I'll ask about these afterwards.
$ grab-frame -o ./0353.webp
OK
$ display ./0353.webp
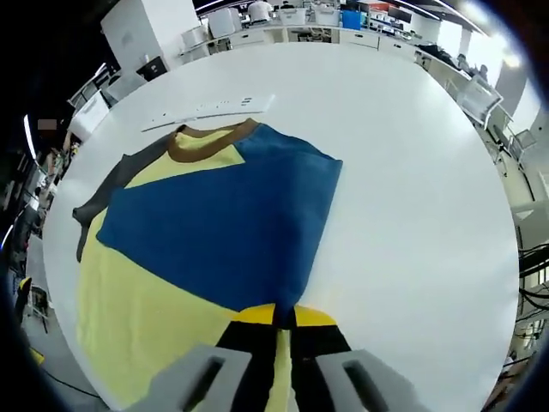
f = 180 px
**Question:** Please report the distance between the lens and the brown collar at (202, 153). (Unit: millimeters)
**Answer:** roughly 191 millimetres

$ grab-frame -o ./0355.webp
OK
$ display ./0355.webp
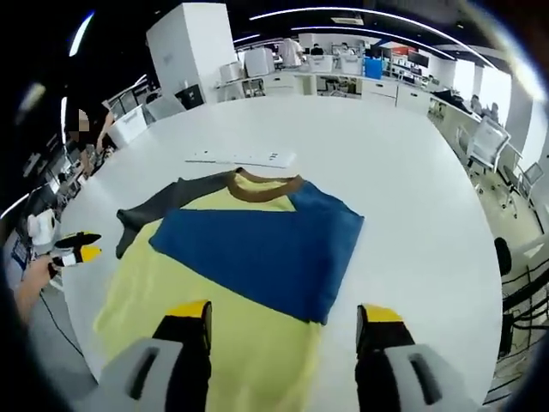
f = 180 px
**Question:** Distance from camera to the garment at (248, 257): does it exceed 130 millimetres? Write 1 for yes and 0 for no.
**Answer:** 1

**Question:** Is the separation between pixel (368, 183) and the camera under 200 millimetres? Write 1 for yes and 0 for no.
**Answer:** 0

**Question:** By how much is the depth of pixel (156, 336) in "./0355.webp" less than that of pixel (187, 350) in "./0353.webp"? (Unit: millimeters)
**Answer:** 54 millimetres

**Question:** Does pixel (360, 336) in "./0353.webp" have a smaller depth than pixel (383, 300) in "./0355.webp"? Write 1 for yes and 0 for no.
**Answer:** 1

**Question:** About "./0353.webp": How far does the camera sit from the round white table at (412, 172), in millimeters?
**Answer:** roughly 155 millimetres

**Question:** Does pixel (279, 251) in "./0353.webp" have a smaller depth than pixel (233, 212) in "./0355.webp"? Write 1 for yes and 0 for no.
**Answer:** 1

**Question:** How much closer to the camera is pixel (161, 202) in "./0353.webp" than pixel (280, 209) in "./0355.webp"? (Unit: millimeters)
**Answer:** 97 millimetres

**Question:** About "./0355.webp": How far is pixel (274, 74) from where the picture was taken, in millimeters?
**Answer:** roughly 1610 millimetres

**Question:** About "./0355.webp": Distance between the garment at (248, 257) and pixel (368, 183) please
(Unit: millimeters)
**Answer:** roughly 228 millimetres

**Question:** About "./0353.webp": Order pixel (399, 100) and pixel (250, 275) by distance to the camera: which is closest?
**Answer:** pixel (250, 275)

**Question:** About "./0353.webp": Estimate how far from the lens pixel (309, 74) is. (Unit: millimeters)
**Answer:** roughly 271 millimetres

